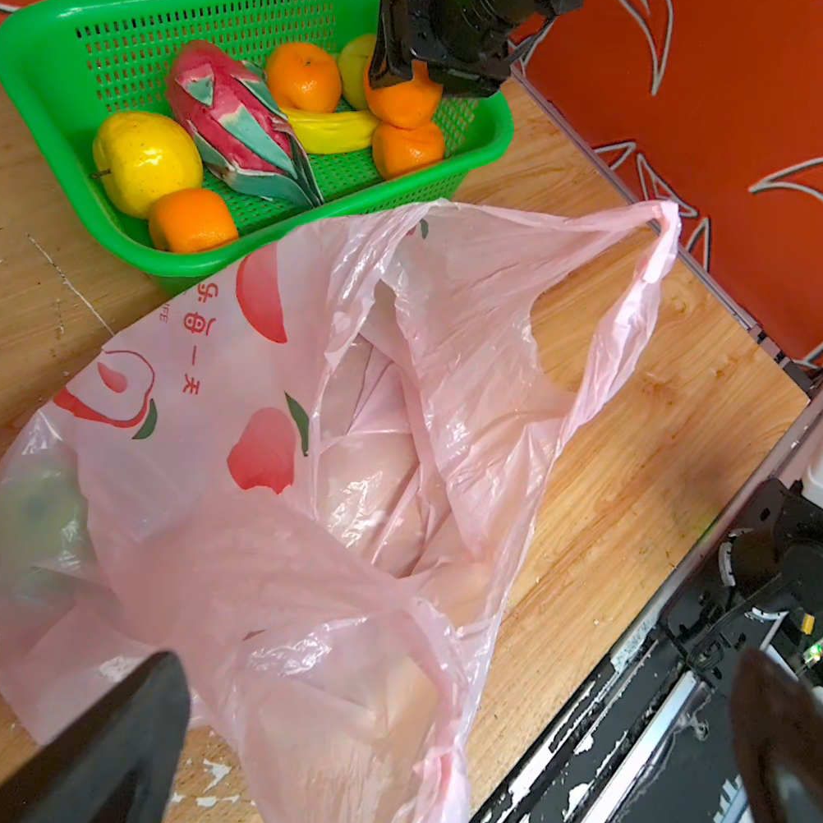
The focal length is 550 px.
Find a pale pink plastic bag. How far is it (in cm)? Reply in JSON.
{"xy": [351, 514], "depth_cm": 41.3}
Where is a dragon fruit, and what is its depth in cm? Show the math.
Pixel: (225, 107)
Edge pixels: (201, 156), (279, 108)
Apparent span = √((279 − 201)² + (156 − 108)²) = 92 px
Physical span ≈ 7.5 cm
Distance from the camera = focal length × physical span ÷ apparent span = 550 × 7.5 ÷ 92 = 44.8 cm
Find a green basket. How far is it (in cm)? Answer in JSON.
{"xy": [83, 52], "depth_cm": 45.4}
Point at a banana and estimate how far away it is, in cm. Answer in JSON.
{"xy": [329, 131], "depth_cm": 54.1}
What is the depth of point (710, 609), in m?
0.46
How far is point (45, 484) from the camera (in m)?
0.31
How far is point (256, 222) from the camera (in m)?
0.51
